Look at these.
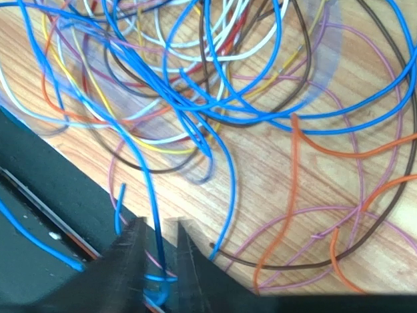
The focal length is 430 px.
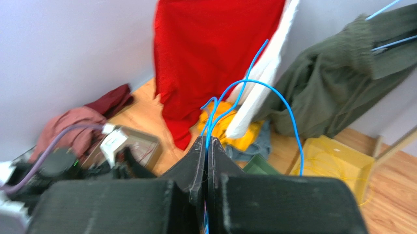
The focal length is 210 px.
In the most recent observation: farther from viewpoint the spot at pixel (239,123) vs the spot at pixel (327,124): The spot at pixel (327,124).
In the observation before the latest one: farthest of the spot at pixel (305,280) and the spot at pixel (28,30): The spot at pixel (28,30).
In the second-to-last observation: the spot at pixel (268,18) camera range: 220mm.
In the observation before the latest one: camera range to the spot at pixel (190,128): 224mm.
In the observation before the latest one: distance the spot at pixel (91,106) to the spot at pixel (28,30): 75mm.
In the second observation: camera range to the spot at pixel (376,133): 705mm.
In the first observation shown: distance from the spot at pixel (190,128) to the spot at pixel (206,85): 24mm.
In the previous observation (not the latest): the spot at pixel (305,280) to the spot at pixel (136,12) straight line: 164mm.
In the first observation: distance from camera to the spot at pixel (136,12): 238mm.
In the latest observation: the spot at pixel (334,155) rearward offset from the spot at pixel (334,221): 647mm.
